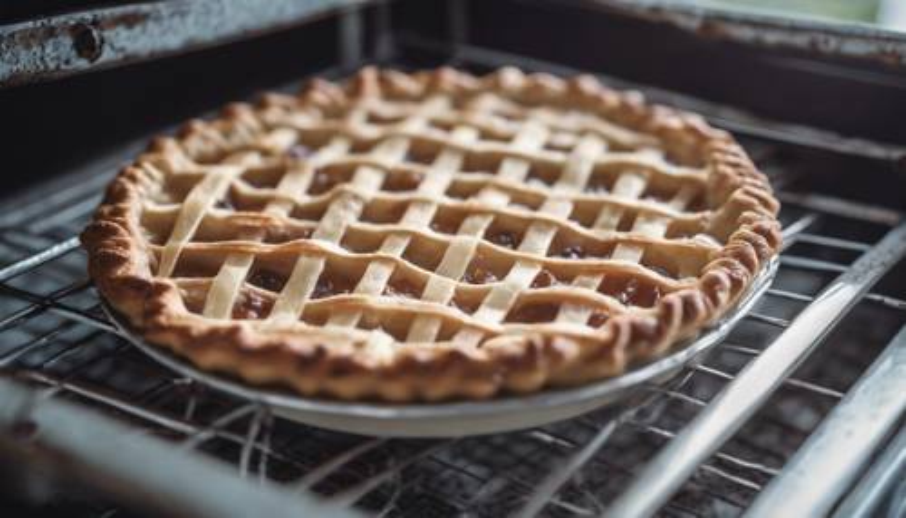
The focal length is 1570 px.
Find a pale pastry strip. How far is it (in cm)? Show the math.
Location: (343, 218)
Opposite edges: (276, 323), (433, 96)
Apparent size = √((433 − 276)² + (323 − 96)²) = 276 px
Actual size ≈ 10.7 cm
Depth = focal length × actual size / apparent size = 1570 × 10.7 / 276 = 60.9 cm
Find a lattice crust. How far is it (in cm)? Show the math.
Location: (432, 232)
Opposite edges: (89, 249), (774, 221)
Apparent size = √((774 − 89)² + (249 − 221)²) = 686 px
Actual size ≈ 26.4 cm
Depth = focal length × actual size / apparent size = 1570 × 26.4 / 686 = 60.4 cm
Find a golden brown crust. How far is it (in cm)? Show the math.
Location: (441, 363)
Opposite edges: (98, 287), (778, 232)
Apparent size = √((778 − 98)² + (287 − 232)²) = 682 px
Actual size ≈ 23.2 cm
Depth = focal length × actual size / apparent size = 1570 × 23.2 / 682 = 53.4 cm
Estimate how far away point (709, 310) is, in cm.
54.0
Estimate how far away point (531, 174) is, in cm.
66.2
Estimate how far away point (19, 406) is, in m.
0.469
